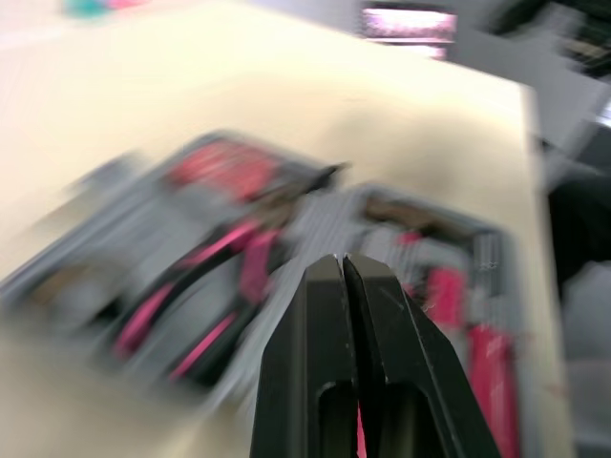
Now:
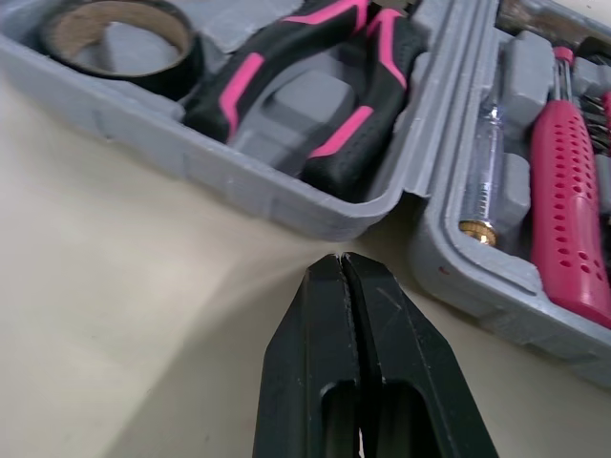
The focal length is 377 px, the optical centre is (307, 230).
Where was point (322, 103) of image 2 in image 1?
[209, 311]
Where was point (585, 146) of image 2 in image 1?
hidden
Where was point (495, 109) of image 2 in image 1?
hidden
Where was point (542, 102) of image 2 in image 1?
hidden
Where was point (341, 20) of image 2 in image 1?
[233, 247]
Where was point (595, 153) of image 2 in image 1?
hidden
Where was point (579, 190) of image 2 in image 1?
hidden
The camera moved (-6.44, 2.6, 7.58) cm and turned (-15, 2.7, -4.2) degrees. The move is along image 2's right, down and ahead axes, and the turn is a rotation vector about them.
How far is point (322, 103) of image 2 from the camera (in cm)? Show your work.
Same point in image 1: (209, 311)
Lens distortion: small
Without the rotation = (209, 311) rotated by (15, -2.7, 4.2) degrees = (190, 204)
Disparity in x = 190 - 322 = -132 px
Pixels from centre = 190 - 307 = -117 px
Depth = (focal length · move right - pixels from centre · move ahead) / disparity = (377 · (-6.44) - (-117) · 7.58) / (-132) = (-2427.88 - (-886.86)) / (-132) = -1541.02 / (-132) = 11.7 cm
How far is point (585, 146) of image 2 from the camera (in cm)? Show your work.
Same point in image 1: hidden, so can't triangulate
Estimated depth ≈ 13.0 cm
